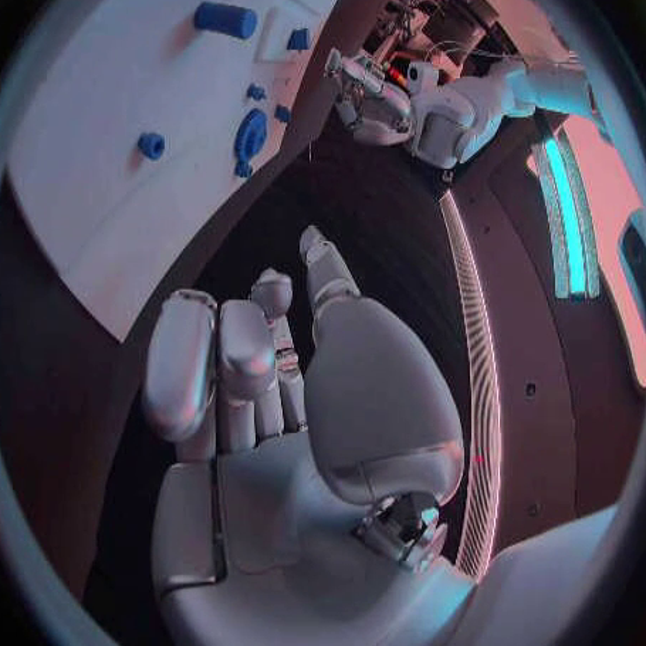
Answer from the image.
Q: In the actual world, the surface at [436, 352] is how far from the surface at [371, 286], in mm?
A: 544
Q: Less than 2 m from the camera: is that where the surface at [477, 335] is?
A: Yes.
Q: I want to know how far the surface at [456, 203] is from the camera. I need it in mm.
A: 2113
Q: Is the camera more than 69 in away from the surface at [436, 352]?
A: No.
